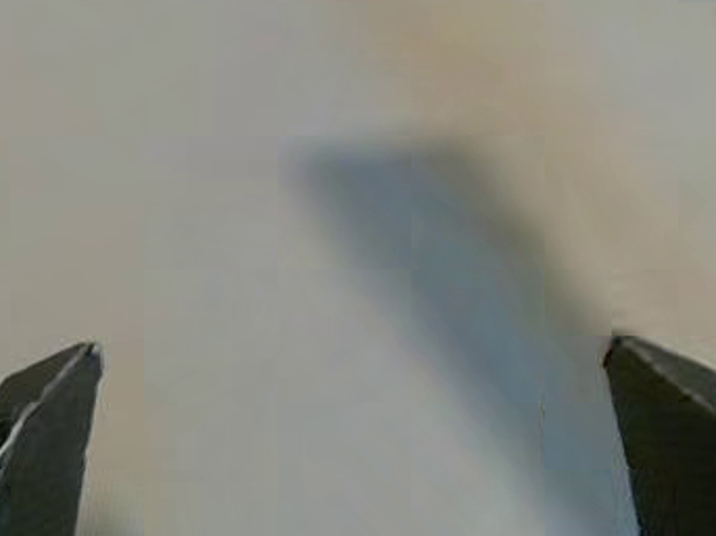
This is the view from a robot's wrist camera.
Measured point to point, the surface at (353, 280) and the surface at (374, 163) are 66 mm apart.
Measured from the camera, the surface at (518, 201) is 360 mm away.
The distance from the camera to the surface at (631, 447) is 105 mm.
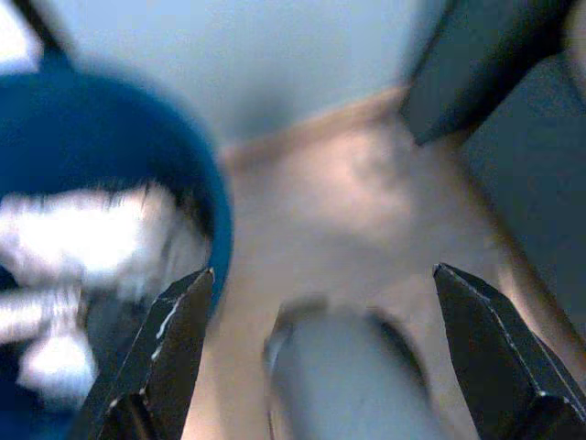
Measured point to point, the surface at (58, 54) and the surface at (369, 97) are 448 mm apart.
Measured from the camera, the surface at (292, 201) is 609 mm away.
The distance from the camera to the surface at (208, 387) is 507 mm.
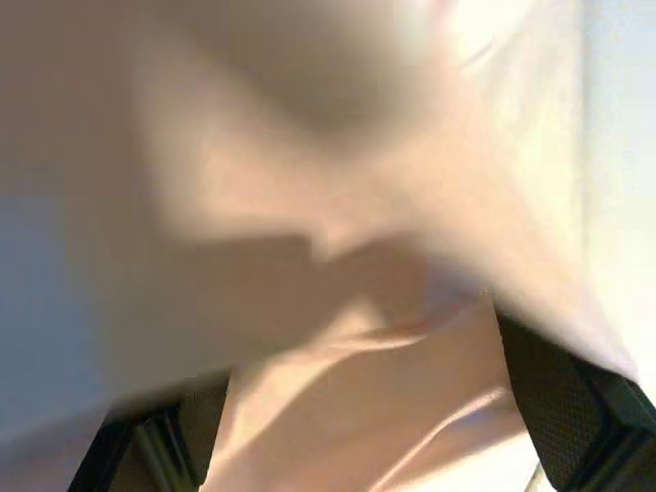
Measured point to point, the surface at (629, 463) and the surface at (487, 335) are 34 mm apart.
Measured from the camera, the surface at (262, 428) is 96 mm away.
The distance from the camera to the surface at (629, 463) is 63 mm.
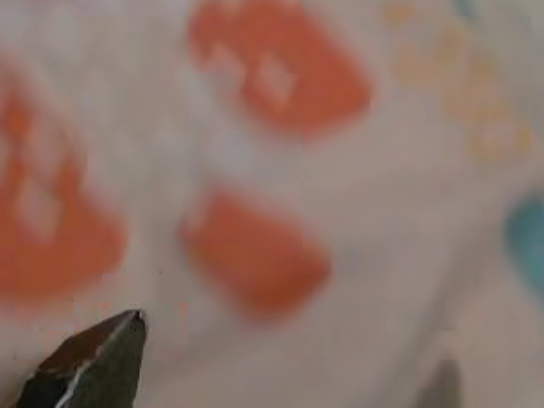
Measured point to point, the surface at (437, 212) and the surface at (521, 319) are 32 mm apart.
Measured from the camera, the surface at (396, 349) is 150 mm away.
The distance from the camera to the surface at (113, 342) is 100 mm.
